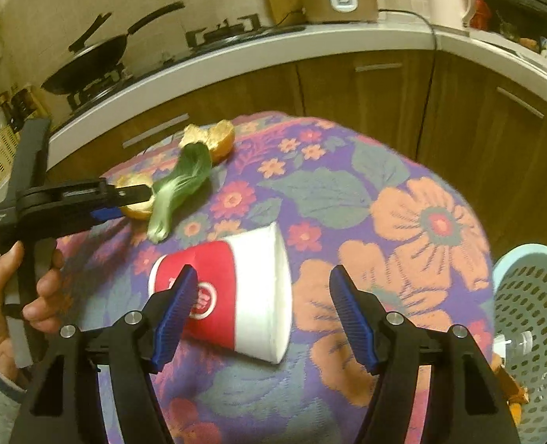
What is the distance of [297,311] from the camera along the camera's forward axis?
0.487 ft

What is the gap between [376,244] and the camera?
0.165 meters

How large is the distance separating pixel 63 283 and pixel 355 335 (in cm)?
32.2

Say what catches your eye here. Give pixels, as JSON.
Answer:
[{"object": "light blue perforated basket", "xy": [537, 332]}]

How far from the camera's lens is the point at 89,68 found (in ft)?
1.345

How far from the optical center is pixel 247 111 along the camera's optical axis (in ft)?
1.427

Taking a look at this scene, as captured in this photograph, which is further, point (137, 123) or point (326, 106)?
point (326, 106)

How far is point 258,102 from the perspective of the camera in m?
0.431

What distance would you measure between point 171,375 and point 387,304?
15.1cm

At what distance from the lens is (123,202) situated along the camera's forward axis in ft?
0.631

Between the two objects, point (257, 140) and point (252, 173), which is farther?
point (257, 140)

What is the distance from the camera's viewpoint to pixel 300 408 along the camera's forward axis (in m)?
0.107

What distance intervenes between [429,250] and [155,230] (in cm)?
23.8

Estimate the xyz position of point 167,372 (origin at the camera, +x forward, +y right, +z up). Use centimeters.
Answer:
(13.3, -7.2, -10.6)

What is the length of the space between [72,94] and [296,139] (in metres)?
0.732

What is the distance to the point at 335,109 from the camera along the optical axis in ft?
1.599

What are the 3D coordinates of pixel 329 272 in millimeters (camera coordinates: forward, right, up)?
(162, 38, -35)

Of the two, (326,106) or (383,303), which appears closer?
(383,303)
